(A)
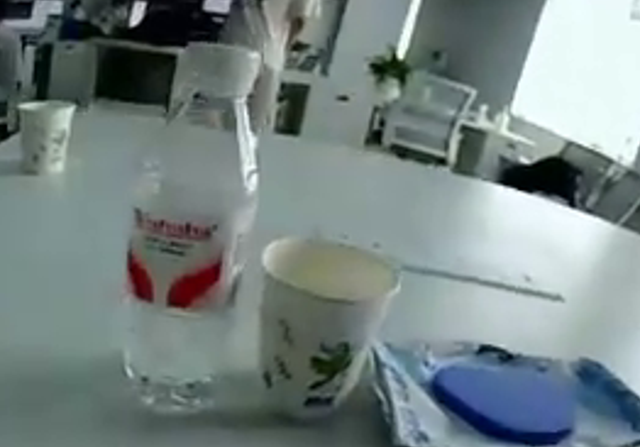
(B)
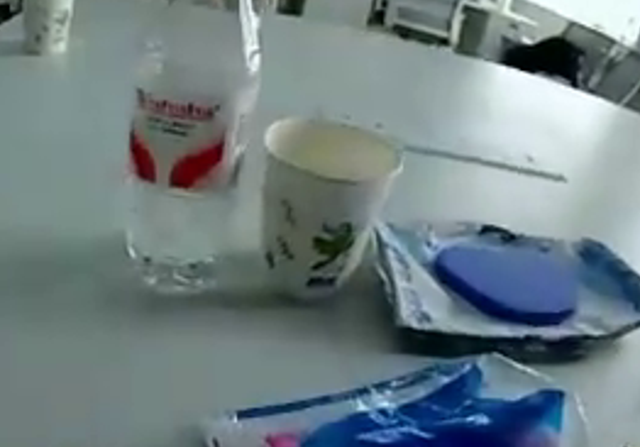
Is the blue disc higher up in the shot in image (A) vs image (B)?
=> No.
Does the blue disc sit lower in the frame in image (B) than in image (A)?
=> No.
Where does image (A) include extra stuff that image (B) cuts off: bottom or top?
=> Top.
